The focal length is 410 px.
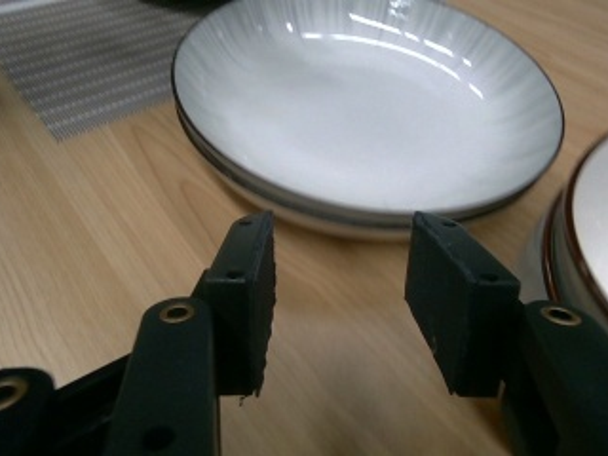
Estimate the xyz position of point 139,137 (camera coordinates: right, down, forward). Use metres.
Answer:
(-0.085, -0.047, 0.212)

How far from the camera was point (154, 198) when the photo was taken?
0.615ft

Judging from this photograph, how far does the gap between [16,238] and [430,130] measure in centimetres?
20.0

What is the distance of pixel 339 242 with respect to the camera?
18.0 cm

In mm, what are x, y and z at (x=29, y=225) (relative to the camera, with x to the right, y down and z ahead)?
(-116, -1, 172)

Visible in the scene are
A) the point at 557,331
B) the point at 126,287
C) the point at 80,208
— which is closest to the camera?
the point at 557,331

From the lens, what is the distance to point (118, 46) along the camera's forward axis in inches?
10.39

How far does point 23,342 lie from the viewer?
0.464 ft

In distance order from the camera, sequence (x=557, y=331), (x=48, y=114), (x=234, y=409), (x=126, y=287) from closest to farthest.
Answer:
1. (x=557, y=331)
2. (x=234, y=409)
3. (x=126, y=287)
4. (x=48, y=114)

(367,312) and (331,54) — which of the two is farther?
(331,54)

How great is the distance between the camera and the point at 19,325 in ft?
0.476

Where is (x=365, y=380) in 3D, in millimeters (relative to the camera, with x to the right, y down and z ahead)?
(21, 53, 143)

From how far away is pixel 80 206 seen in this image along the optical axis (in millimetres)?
181

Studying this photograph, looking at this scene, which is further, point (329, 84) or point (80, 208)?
point (329, 84)

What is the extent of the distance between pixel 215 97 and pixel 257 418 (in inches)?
5.75

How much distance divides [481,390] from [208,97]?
0.562 ft

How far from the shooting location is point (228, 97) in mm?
209

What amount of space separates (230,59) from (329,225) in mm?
124

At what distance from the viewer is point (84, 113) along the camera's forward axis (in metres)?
0.220

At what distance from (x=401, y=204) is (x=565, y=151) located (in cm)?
12.1

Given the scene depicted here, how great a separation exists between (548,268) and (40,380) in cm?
10.4

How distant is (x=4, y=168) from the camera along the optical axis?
19.1 centimetres
